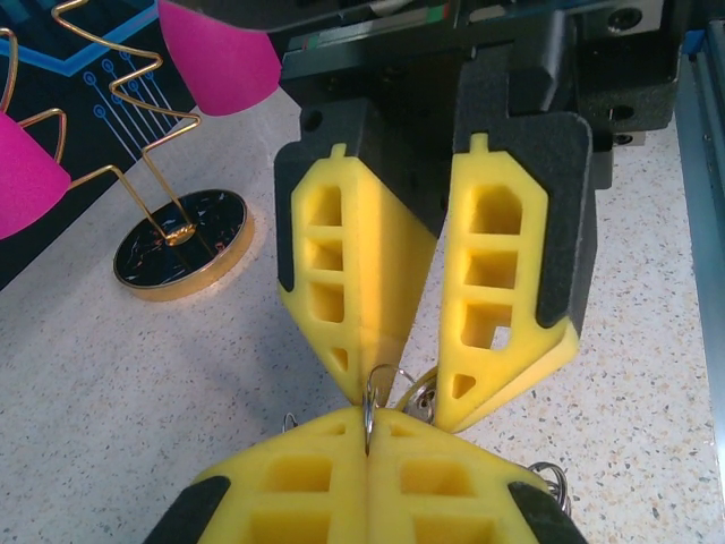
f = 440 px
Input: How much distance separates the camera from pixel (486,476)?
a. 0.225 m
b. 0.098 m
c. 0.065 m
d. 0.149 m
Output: c. 0.065 m
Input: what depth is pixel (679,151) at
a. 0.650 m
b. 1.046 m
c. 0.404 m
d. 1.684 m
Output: c. 0.404 m
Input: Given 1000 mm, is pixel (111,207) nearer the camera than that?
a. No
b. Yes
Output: b. Yes
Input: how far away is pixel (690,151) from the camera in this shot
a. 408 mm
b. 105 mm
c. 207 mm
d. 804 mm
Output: a. 408 mm
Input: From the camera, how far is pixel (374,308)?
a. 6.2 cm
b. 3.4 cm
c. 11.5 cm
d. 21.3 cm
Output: c. 11.5 cm
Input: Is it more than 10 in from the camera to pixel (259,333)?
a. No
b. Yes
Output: b. Yes
